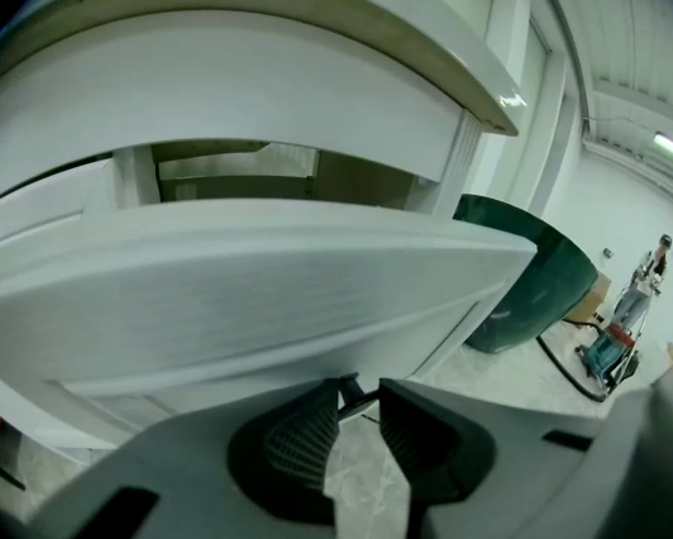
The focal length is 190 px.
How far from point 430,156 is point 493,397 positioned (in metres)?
0.93

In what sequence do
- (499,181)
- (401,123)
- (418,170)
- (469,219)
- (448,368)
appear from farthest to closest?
1. (499,181)
2. (448,368)
3. (469,219)
4. (418,170)
5. (401,123)

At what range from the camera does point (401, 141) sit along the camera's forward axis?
0.14 m

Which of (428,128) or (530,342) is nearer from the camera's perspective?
(428,128)

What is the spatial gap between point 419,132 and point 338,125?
7.7cm

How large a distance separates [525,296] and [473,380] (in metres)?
0.42

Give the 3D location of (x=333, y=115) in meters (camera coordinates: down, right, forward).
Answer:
(-0.109, -0.005, 0.118)

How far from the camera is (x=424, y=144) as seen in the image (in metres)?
0.15

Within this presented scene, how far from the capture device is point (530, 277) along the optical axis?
0.42 m

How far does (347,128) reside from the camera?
0.13m

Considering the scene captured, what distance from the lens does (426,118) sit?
0.14 metres

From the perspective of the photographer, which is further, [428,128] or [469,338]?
[469,338]

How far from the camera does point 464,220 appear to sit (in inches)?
22.52

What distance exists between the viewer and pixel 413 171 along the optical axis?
0.549 feet

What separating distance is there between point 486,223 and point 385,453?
0.76 m

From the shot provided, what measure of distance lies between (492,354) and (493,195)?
1.20 meters

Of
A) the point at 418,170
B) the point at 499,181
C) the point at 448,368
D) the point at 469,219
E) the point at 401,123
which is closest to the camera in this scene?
the point at 401,123

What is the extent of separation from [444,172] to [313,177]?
444mm

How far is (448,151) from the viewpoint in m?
0.17

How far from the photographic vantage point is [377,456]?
0.38 meters

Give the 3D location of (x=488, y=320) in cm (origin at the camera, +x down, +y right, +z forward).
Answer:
(20.2, 62.0, 62.2)

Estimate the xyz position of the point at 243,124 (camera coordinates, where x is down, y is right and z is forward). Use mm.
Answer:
(-92, -60, 103)
